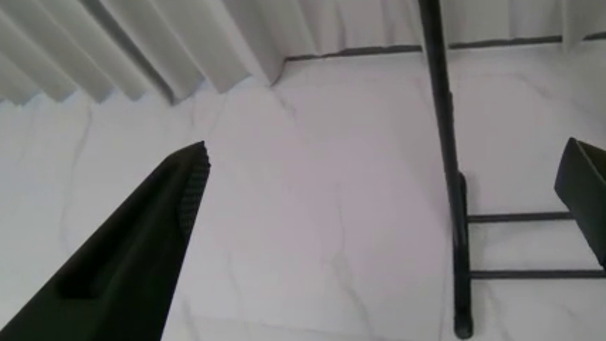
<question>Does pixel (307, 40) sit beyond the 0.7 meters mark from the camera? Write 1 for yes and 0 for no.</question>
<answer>1</answer>
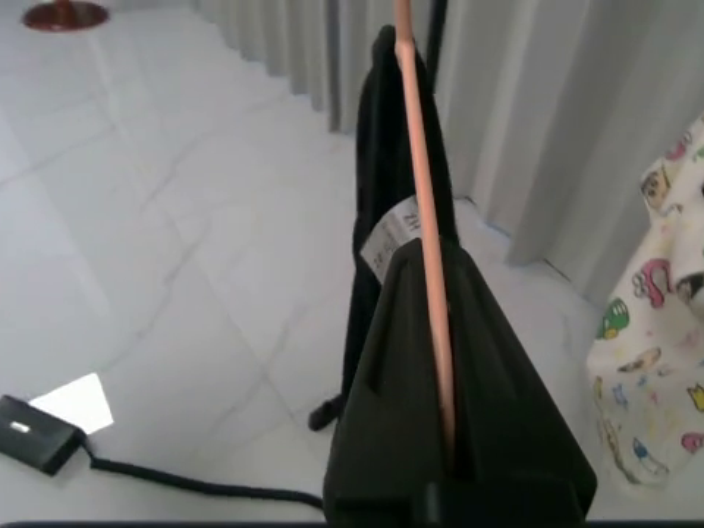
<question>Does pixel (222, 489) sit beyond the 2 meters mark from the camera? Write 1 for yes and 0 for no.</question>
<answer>0</answer>
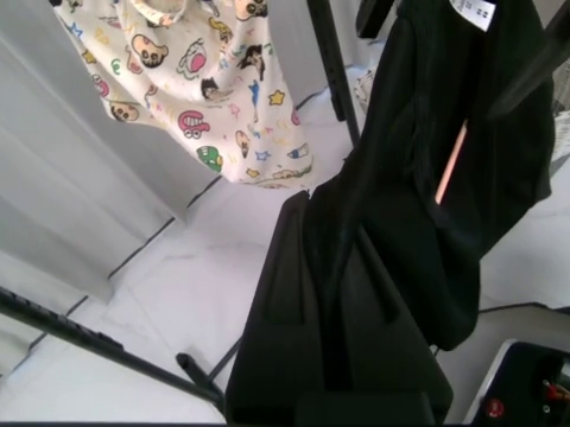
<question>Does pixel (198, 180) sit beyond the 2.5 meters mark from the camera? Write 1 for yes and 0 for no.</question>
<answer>0</answer>
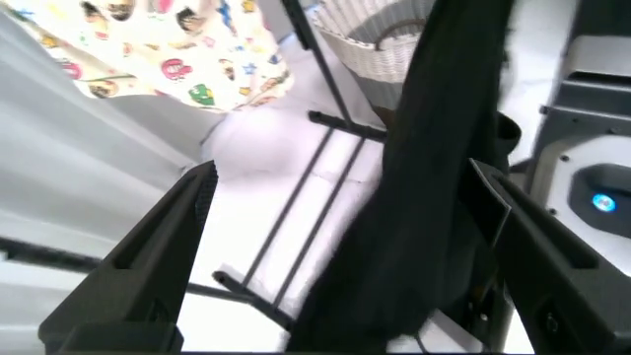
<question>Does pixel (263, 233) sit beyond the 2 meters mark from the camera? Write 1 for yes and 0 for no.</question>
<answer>0</answer>
